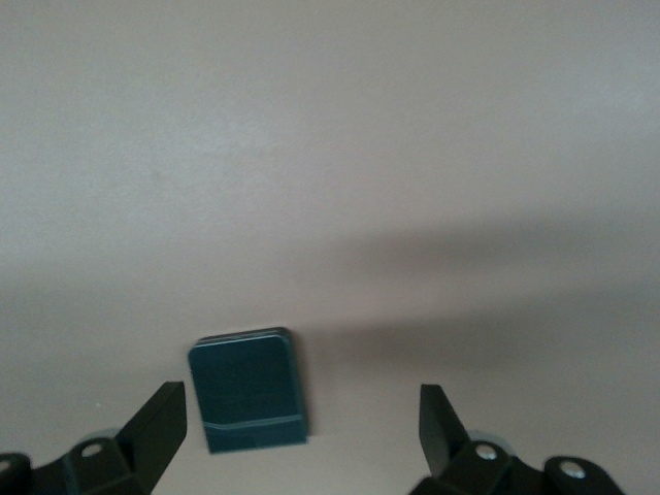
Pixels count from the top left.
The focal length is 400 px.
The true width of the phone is 7.3 centimeters.
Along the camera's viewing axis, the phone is 27.2 centimeters out.
